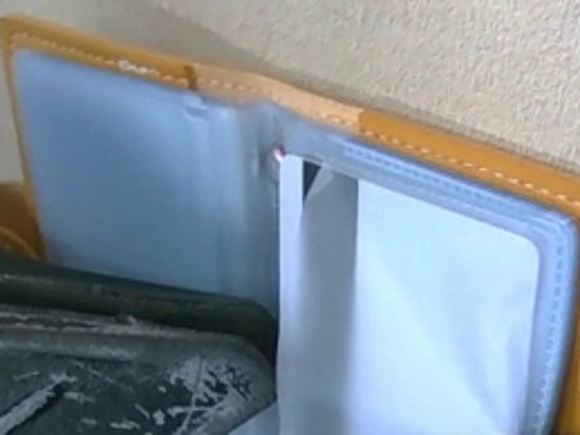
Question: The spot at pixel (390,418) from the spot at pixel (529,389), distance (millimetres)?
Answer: 33mm

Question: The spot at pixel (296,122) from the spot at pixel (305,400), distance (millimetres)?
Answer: 49mm

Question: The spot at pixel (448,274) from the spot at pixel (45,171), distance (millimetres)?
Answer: 100mm

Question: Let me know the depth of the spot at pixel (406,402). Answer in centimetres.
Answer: 16.1cm

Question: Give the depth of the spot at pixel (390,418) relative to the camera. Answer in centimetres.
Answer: 16.5cm

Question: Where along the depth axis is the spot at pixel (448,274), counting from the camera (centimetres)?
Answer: 14.8cm

